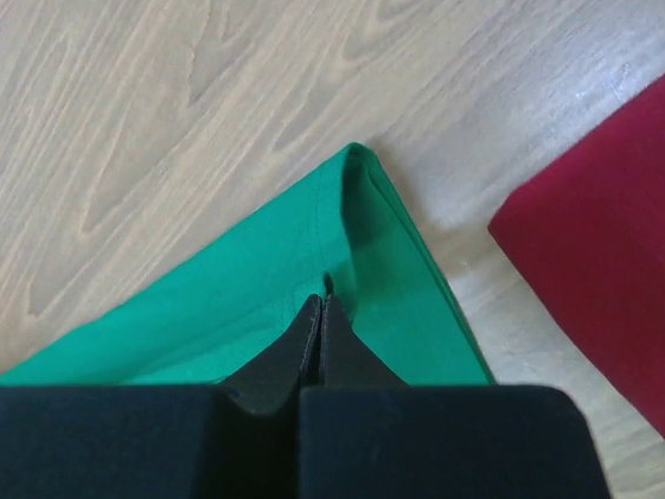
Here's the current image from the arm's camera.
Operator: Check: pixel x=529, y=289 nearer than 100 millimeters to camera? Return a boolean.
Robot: False
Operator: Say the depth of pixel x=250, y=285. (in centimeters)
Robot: Approx. 24.9 centimeters.
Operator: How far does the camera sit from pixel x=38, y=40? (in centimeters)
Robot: Approx. 31.8 centimeters.
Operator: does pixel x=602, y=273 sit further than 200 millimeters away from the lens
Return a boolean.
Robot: False
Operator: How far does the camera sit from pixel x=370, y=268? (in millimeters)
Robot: Approx. 215 millimeters.
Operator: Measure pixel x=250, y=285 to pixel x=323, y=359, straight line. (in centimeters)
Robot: Approx. 16.0 centimeters.
